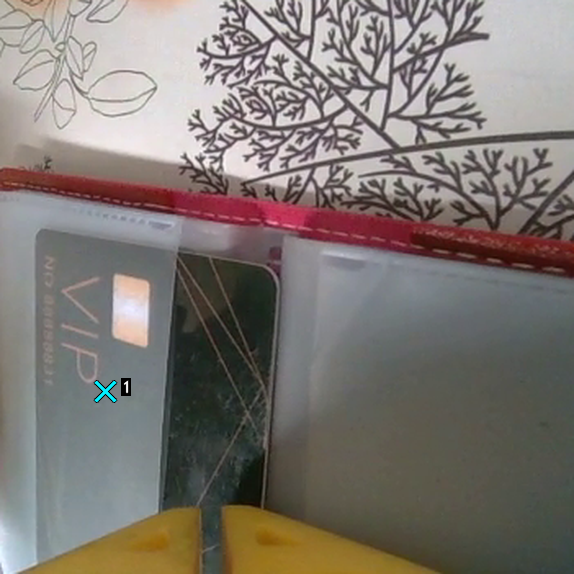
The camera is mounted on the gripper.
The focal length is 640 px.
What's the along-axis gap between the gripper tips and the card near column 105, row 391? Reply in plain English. Projected onto the approach axis, the distance from the fingertips to the card near column 105, row 391 comes to 2.3 centimeters.
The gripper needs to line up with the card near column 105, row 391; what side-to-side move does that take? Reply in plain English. The left/right gap between the gripper fingers and the card near column 105, row 391 measures 1.8 centimeters to the left.
